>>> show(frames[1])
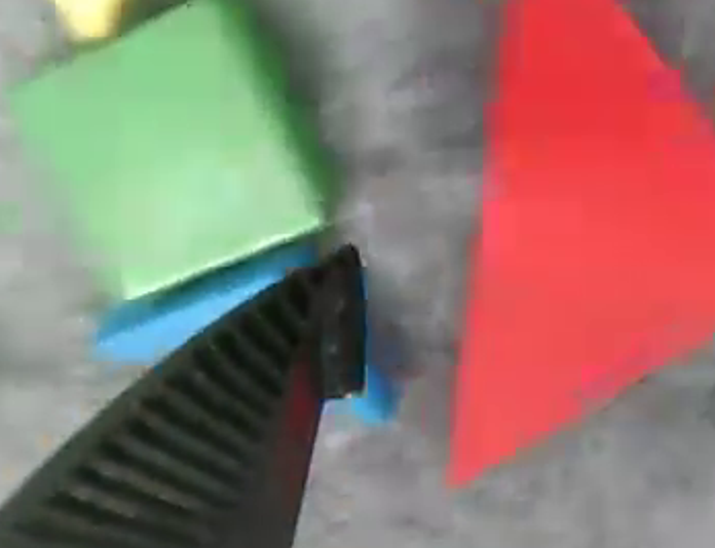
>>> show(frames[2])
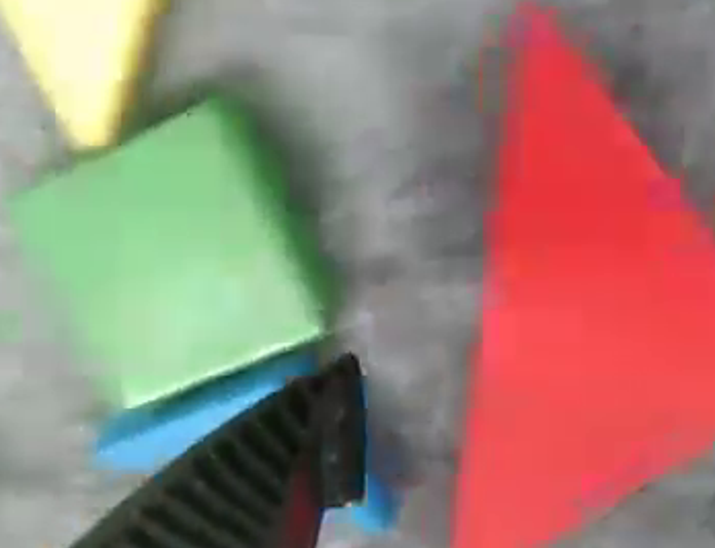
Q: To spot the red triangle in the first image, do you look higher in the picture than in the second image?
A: yes
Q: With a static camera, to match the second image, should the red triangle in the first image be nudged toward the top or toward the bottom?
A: toward the bottom
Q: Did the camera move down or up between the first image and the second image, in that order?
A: up
